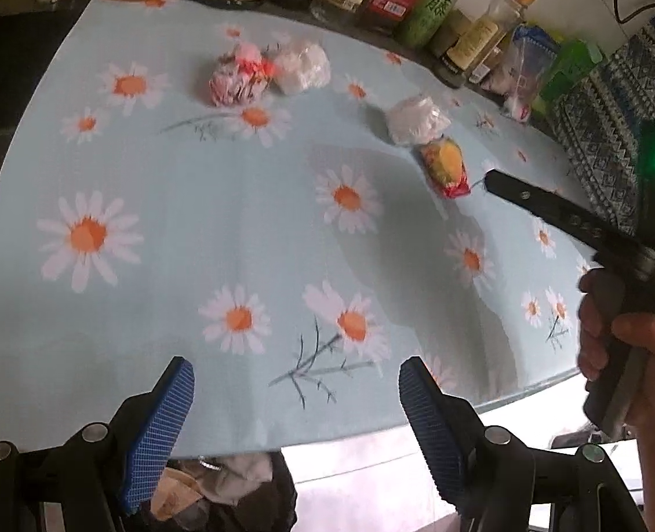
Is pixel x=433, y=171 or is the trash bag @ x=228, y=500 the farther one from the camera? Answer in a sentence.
Between pixel x=433, y=171 and the trash bag @ x=228, y=500, the more distant from the lens is the trash bag @ x=228, y=500.
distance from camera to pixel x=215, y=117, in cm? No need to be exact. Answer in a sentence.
From where the picture was taken, pixel x=215, y=117 is about 25 cm away.
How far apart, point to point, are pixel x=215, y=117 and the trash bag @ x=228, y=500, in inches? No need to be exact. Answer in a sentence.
The distance of pixel x=215, y=117 from the trash bag @ x=228, y=500 is about 22 in.
